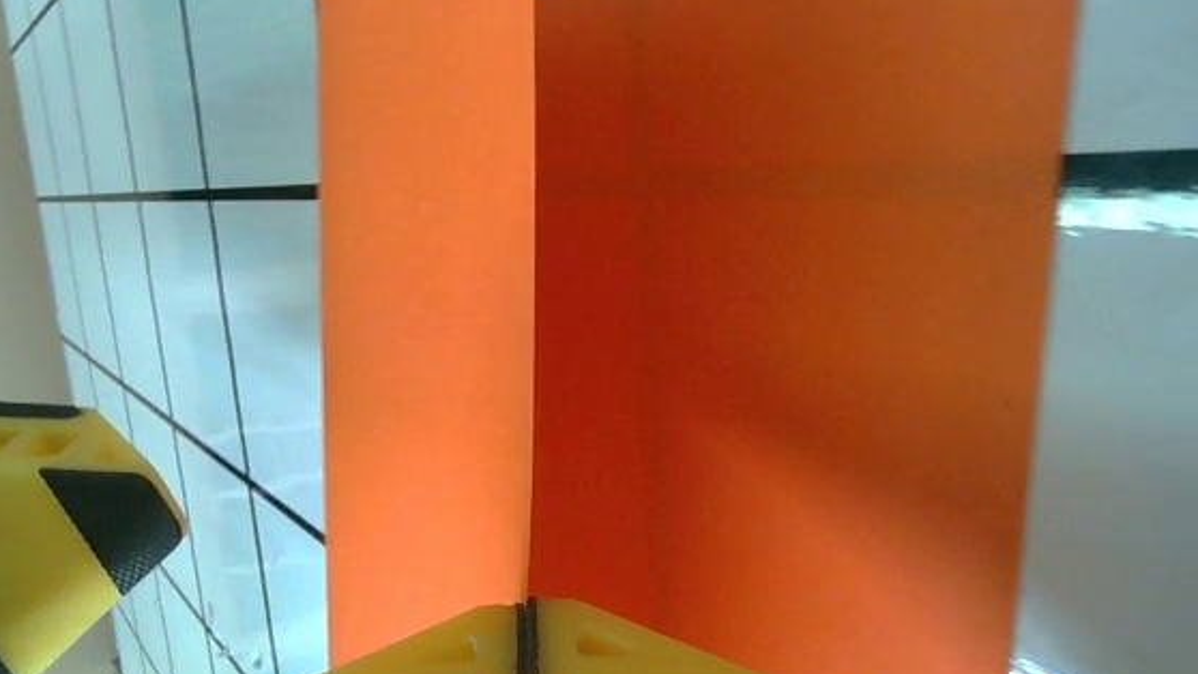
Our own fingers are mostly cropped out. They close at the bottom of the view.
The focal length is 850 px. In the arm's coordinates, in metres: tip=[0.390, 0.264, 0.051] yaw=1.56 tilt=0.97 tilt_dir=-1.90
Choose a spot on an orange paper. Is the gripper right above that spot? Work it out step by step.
Orange paper: at (799, 134)
Where the gripper would land: (750, 555)
Gap right in the image ≈ 0.006 m
Gap up in the image ≈ 0.055 m
Image right, in the arm's axes = (cos(yaw), sin(yaw)) = (cos(1.56), sin(1.56)) = (0.011, 1.000)
Image up, in the arm's axes = (-sin(yaw), cos(yaw)) = (-1.000, 0.011)
Move = gap right × image right + gap up × image up = 0.006 × (0.011, 1.000) + 0.055 × (-1.000, 0.011) = (-0.055, 0.007) m
Goal = tip + move = (0.390, 0.264) + (-0.055, 0.007) = (0.335, 0.271) m
Distance to move = √((-0.055)² + 0.007²) = 0.055 m
Lined up (within 0.02 m)? 0.055 ≥ 0.02, so no
